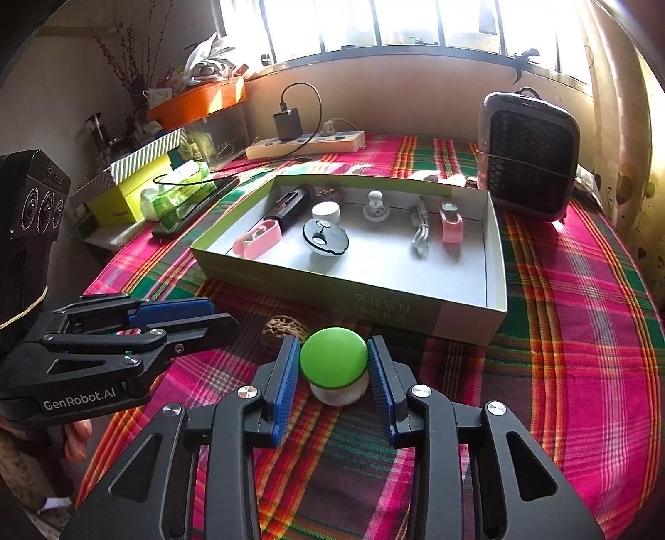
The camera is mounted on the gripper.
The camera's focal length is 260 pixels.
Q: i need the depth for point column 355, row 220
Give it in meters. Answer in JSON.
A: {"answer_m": 0.248}
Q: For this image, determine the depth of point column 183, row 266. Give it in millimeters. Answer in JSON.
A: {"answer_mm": 247}
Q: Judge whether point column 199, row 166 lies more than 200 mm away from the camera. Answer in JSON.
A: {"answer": true}
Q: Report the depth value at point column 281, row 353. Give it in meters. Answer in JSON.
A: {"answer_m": 0.103}
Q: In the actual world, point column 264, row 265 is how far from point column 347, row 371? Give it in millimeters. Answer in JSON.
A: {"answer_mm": 91}
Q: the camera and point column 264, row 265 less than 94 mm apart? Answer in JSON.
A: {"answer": false}
